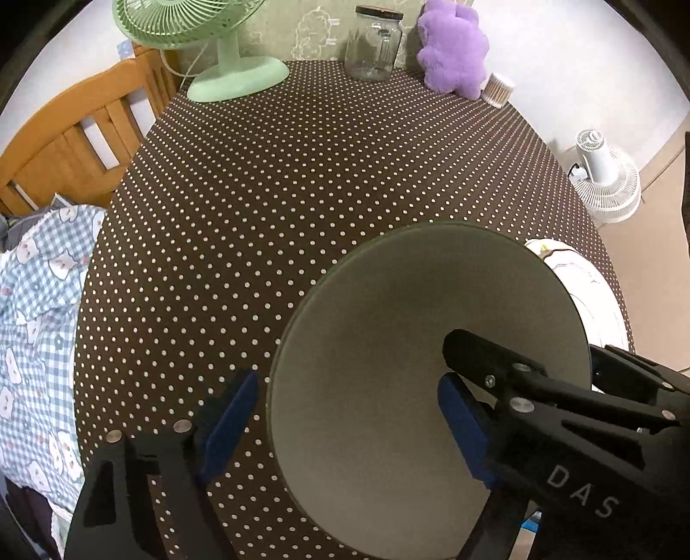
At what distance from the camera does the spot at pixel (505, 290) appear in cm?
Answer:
9.3
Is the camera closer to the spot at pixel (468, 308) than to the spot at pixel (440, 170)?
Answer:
yes
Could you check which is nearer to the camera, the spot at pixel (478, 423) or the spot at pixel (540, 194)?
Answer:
spot at pixel (478, 423)
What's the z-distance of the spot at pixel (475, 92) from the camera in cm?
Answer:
33.1
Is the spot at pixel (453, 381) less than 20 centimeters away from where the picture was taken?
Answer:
yes
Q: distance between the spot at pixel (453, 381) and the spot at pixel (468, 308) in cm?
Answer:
3.2
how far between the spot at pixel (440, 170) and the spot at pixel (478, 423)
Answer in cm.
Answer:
26.5
